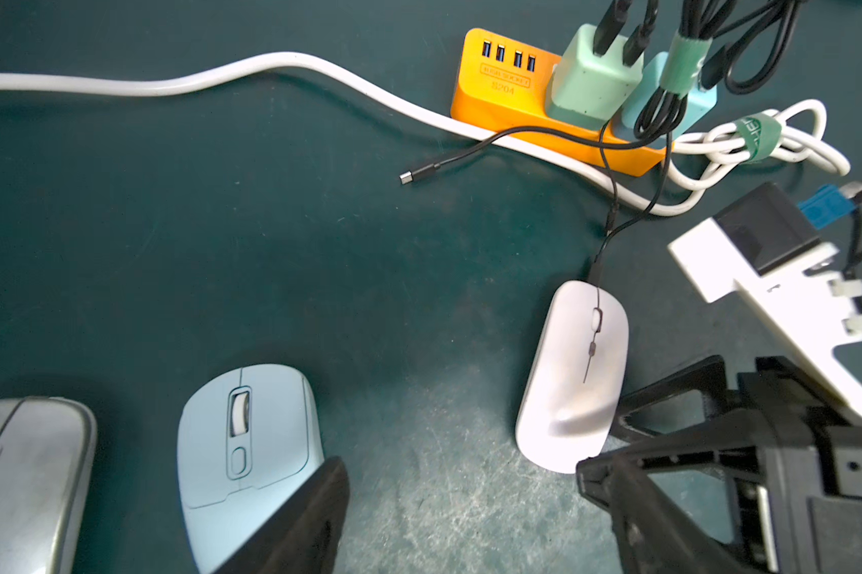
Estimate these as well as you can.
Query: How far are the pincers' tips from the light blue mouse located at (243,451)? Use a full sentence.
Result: The distance from the fingertips to the light blue mouse located at (243,451) is 12.2 centimetres.
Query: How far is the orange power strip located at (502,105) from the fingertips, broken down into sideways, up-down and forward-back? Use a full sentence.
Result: I can touch the orange power strip located at (502,105) with my fingertips by moving 1.6 centimetres to the right, 8.8 centimetres up and 17.9 centimetres forward.
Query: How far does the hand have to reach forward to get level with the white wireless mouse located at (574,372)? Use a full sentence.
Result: The fingertips would come level with the white wireless mouse located at (574,372) after a forward move of 9.8 centimetres.
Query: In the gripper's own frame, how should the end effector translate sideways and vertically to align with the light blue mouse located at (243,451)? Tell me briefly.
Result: You'd move 10.6 centimetres to the left and 4.3 centimetres down.
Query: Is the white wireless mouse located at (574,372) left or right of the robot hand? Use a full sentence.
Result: To line up with the white wireless mouse located at (574,372), the gripper must shift right.
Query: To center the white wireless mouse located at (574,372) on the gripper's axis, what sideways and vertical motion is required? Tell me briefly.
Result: Shift 5.8 centimetres to the right and 4.6 centimetres down.
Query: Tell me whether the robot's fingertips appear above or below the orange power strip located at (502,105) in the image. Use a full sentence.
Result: The robot's fingertips appear below the orange power strip located at (502,105) in the image.
